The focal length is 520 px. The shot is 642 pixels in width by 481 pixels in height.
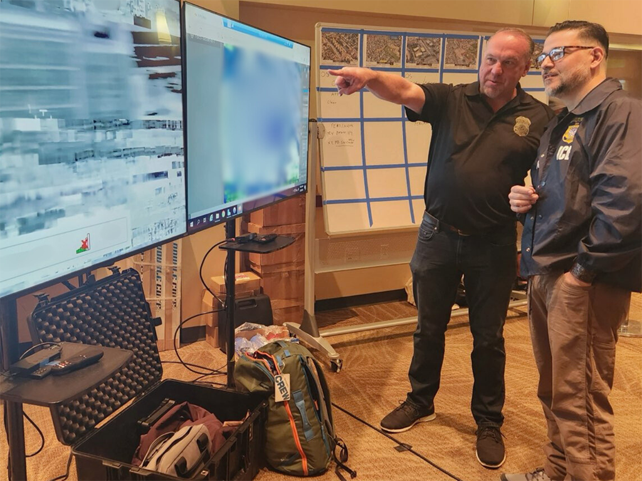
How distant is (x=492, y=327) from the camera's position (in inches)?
80.7

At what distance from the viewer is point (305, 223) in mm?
3168

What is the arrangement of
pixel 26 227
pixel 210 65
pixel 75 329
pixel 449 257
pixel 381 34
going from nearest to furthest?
pixel 26 227
pixel 75 329
pixel 210 65
pixel 449 257
pixel 381 34

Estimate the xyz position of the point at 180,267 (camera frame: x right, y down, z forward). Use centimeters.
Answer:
(-80, 15, 296)

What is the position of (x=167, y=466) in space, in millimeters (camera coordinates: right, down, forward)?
(-458, 676, 1550)

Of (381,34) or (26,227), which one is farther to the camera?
(381,34)

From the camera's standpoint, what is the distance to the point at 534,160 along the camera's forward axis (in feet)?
6.25

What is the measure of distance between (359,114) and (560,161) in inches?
58.5

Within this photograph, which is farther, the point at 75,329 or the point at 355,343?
the point at 355,343

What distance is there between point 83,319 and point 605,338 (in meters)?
1.55

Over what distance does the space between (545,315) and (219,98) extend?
1.33 m

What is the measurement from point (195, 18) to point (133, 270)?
824 mm

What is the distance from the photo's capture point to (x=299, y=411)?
193cm

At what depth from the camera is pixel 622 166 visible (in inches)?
55.3

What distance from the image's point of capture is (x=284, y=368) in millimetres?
1963

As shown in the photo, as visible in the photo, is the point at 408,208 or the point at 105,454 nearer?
the point at 105,454

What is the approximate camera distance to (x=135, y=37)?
134 cm

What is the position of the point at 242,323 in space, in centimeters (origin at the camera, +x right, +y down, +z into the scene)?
(-45, 48, 299)

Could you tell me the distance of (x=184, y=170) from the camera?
1620mm

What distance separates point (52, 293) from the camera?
2738mm

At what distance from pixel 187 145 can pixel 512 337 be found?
2495 millimetres

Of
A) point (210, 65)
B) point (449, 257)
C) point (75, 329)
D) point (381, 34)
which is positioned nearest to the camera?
point (75, 329)

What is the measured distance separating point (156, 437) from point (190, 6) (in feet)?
4.53
